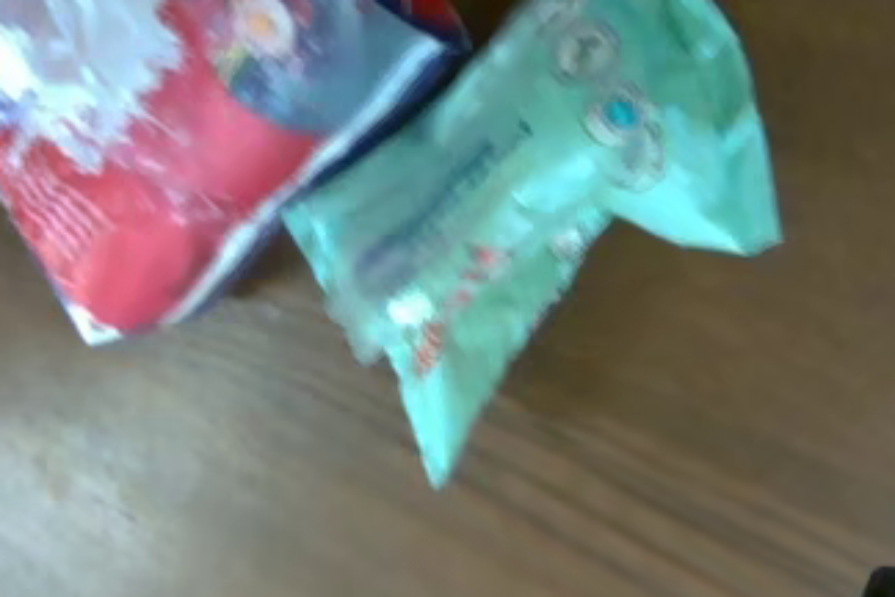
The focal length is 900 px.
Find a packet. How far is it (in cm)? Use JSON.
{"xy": [595, 125], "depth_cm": 16.7}
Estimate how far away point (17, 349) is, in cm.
32.8
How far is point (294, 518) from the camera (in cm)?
27.7
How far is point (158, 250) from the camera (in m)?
0.22
